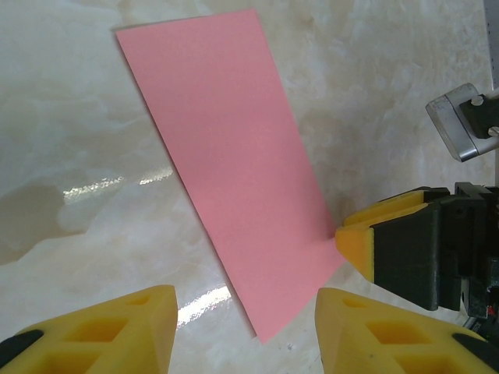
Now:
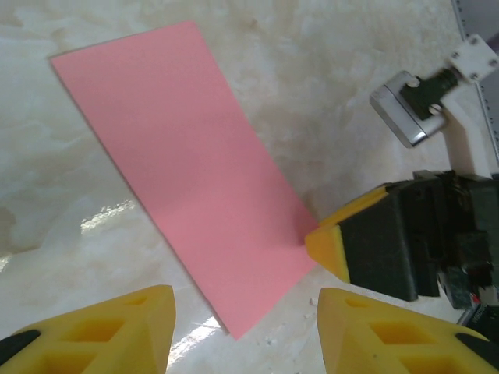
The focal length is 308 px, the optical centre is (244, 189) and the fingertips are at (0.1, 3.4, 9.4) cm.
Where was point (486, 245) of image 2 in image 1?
out of view
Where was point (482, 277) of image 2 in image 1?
out of view
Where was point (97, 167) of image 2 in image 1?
[149, 153]
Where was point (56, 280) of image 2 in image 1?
[98, 267]
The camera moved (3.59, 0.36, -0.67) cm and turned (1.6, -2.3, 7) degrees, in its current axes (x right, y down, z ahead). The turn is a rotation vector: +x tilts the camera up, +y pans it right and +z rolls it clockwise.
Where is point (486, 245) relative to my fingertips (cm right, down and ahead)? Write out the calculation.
Same point in image 1: out of view, so can't triangulate
Estimated depth: about 13.6 cm
Right of the camera = (x - centre x) * depth / focal length = (486 - 244) * 13.6 / 308 = 10.7 cm
Down from the camera = (y - centre y) * depth / focal length = (245 - 189) * 13.6 / 308 = 2.5 cm
Offset = (right, down, depth) - fingertips = (10.7, 2.5, 13.6) - (0.1, 3.4, 9.4) = (10.6, -0.9, 4.2) cm
If I closed now, would that point be between the fingertips? no
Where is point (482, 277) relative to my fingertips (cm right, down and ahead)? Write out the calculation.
Same point in image 1: out of view, so can't triangulate
Estimated depth: about 14.2 cm
Right of the camera = (x - centre x) * depth / focal length = (482 - 244) * 14.2 / 308 = 11.0 cm
Down from the camera = (y - centre y) * depth / focal length = (277 - 189) * 14.2 / 308 = 4.1 cm
Offset = (right, down, depth) - fingertips = (11.0, 4.1, 14.2) - (0.1, 3.4, 9.4) = (10.9, 0.7, 4.8) cm
If I closed now, would that point be between the fingertips? no
